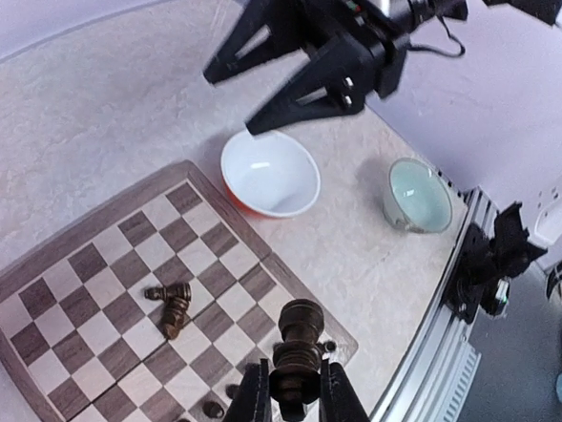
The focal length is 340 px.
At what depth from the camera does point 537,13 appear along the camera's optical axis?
0.518 feet

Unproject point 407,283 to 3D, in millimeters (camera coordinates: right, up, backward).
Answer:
(177, -101, -443)

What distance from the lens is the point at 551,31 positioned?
0.376 metres

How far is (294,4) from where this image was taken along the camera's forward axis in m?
0.185

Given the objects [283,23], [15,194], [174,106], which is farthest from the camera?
[174,106]

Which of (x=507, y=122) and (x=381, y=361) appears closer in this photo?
(x=381, y=361)

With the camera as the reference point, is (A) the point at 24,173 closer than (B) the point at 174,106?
Yes

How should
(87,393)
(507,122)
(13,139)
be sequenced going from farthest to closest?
1. (507,122)
2. (13,139)
3. (87,393)

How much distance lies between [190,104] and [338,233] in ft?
0.890

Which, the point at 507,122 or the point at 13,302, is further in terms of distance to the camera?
the point at 507,122

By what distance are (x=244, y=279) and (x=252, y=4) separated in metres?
0.249

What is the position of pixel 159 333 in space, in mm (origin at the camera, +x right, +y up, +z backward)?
(-110, -110, -277)

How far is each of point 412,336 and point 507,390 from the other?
23.2cm

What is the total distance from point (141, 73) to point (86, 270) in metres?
0.310

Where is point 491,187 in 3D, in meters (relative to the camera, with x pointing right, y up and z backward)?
(0.447, 0.050, -0.620)

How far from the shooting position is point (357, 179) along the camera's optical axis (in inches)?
19.70

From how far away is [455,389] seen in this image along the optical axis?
0.382 meters

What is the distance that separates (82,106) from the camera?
1.253 ft

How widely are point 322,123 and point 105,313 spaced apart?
1.372ft

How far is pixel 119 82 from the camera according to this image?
0.422 meters

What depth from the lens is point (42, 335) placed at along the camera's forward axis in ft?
0.763

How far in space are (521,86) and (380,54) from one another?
502 mm

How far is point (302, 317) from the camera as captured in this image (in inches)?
4.40
